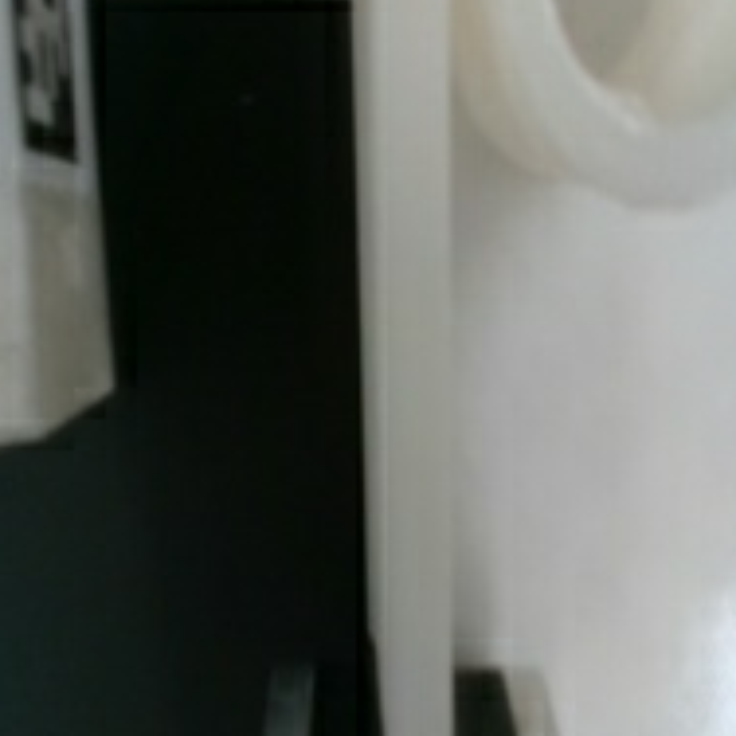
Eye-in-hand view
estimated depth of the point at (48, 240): 0.09 meters
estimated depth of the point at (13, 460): 0.11 meters
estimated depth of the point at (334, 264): 0.11 meters
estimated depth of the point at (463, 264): 0.11 meters
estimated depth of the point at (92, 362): 0.10 meters
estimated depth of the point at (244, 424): 0.11 meters
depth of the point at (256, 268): 0.11 meters
